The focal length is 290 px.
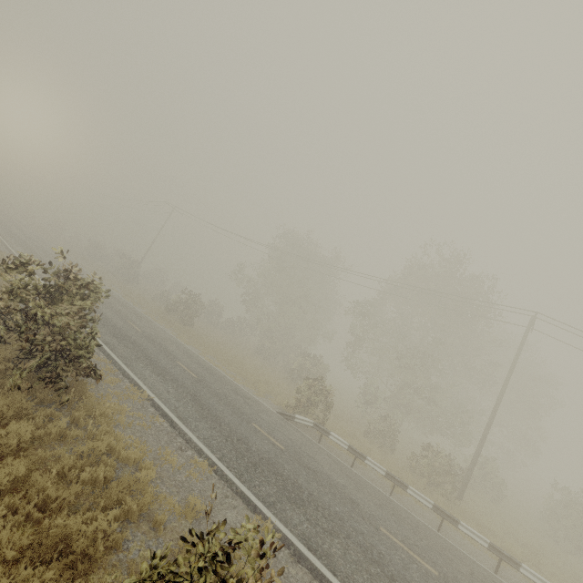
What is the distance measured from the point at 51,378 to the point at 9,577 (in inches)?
204

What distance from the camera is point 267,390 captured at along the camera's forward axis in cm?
1964

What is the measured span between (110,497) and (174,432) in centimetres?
376

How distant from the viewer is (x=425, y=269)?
88.5 feet

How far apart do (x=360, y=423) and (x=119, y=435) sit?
20079 mm

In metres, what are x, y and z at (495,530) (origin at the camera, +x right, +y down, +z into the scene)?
(10.32, 12.13, 14.78)

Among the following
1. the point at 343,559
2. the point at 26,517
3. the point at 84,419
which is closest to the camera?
the point at 26,517

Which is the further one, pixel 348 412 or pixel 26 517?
pixel 348 412

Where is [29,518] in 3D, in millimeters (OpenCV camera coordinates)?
(-4415, 3831, 4914)

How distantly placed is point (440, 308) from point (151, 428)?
2474 centimetres

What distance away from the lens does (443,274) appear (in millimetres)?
25609

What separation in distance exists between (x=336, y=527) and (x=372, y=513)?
8.24 ft

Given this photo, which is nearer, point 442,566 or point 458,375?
point 442,566

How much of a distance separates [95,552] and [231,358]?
60.8ft

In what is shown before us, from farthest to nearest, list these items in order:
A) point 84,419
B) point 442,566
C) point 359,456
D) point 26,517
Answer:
1. point 359,456
2. point 442,566
3. point 84,419
4. point 26,517

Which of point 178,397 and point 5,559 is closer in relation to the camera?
point 5,559

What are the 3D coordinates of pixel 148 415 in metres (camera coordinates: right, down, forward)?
(-4.72, 4.09, 9.59)

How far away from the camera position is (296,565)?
654cm

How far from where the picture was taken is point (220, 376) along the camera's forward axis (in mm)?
17328

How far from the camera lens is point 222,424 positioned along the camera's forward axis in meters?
11.1
